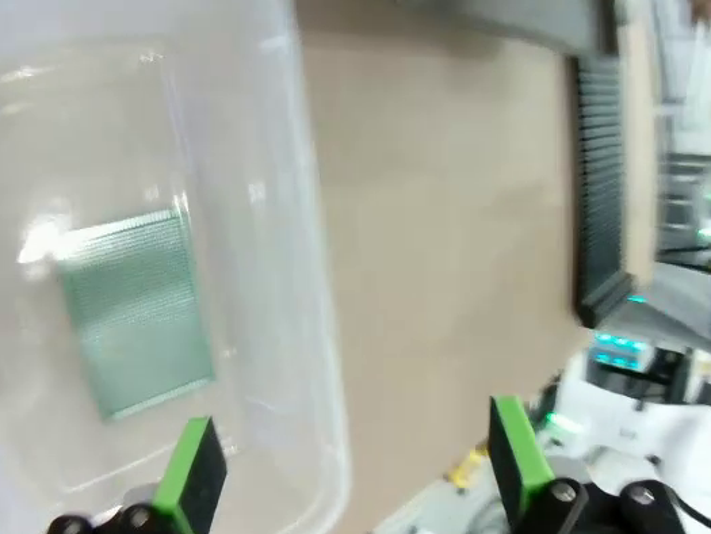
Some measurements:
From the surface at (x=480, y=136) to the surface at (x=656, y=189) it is 25.4 in.
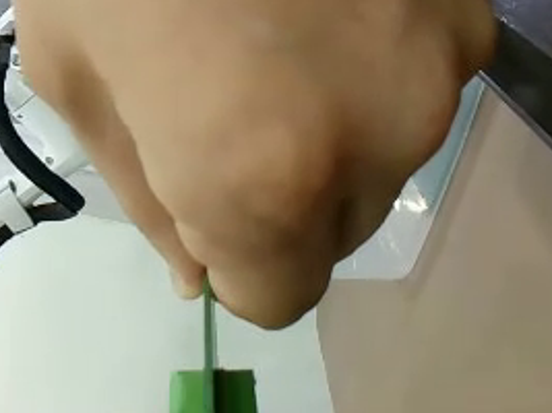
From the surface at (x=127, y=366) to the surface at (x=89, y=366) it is 4.2 in.
